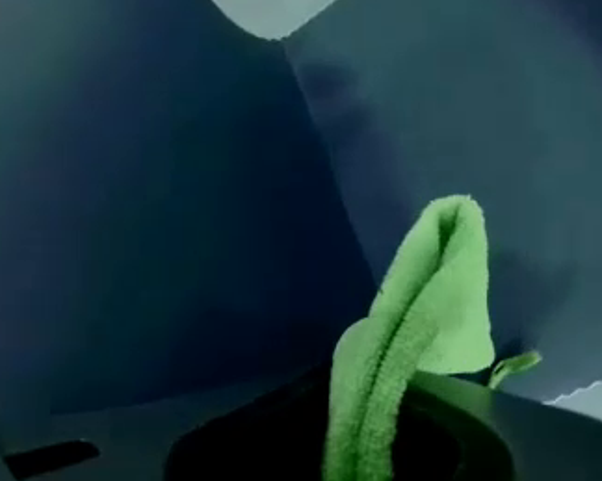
The point at column 350, row 173 — depth? No need to be exact. Answer: The distance from the camera to the point at column 350, row 173 is 8 inches.
Depth of the folded green cloth at column 409, row 331 from the viewer? No need to be exact. Answer: Measured from the camera, the folded green cloth at column 409, row 331 is 3 inches away.
Calculate the distance from the point at column 530, row 108 to the folded green cloth at column 409, row 331. No need to be exact. Answer: The direct distance between the point at column 530, row 108 and the folded green cloth at column 409, row 331 works out to 6 inches.
Estimate how far from the lens the point at column 298, row 182 is. No need to be exact. Answer: The image puts the point at column 298, row 182 at a depth of 7 inches.
I want to know how far the point at column 539, row 363 is from the point at column 350, row 173. No need to be exact. Answer: The distance separating the point at column 539, row 363 and the point at column 350, row 173 is roughly 7 inches.
